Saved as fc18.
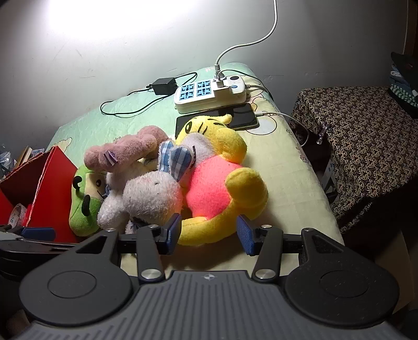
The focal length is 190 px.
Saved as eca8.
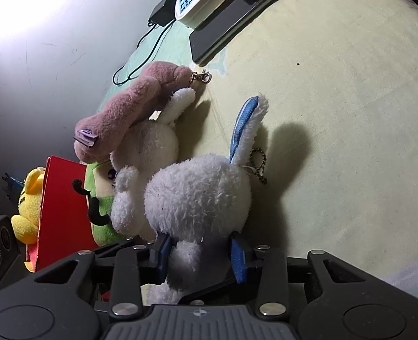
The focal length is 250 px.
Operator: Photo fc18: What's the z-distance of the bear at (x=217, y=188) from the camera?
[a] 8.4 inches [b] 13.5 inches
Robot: [a]
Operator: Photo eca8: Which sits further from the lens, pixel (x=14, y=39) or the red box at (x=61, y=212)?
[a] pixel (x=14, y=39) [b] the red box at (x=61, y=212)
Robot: [a]
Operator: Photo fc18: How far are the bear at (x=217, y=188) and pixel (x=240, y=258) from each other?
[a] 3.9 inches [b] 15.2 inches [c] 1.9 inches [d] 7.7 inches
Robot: [a]
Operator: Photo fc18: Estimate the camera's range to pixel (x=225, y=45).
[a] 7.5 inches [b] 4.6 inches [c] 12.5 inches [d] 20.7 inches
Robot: [d]
